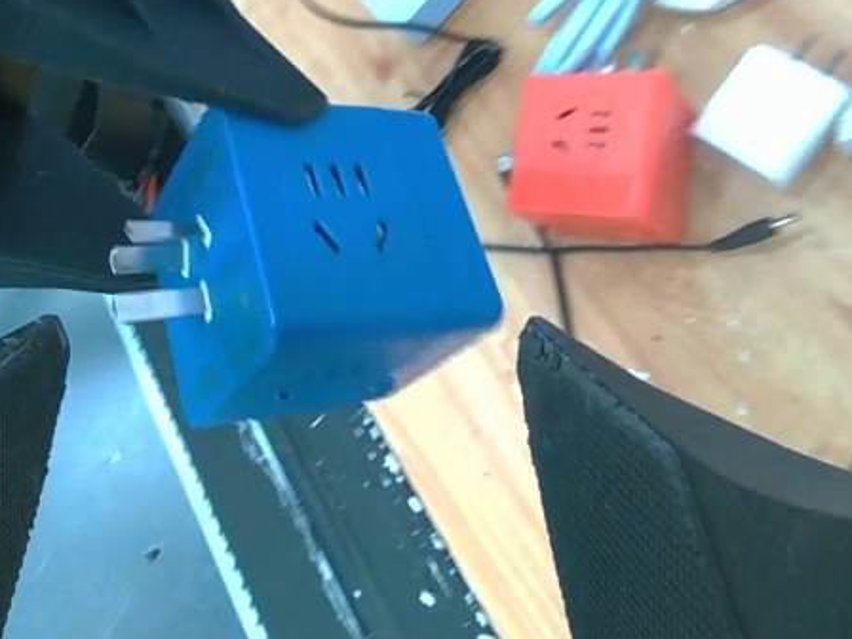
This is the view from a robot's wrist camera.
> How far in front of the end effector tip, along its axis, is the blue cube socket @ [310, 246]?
Approximately 2.3 cm
